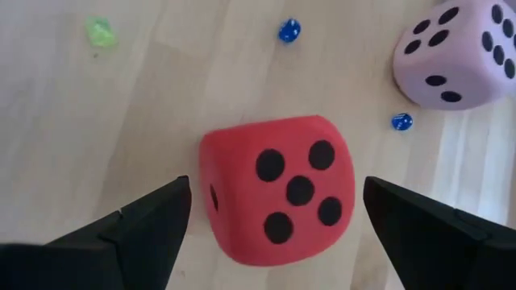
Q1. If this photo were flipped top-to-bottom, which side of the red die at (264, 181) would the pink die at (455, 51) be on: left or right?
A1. Right.

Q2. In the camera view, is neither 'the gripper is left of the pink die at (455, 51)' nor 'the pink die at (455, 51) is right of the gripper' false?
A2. Yes.

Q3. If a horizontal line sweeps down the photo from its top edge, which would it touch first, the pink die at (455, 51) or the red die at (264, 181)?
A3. The pink die.

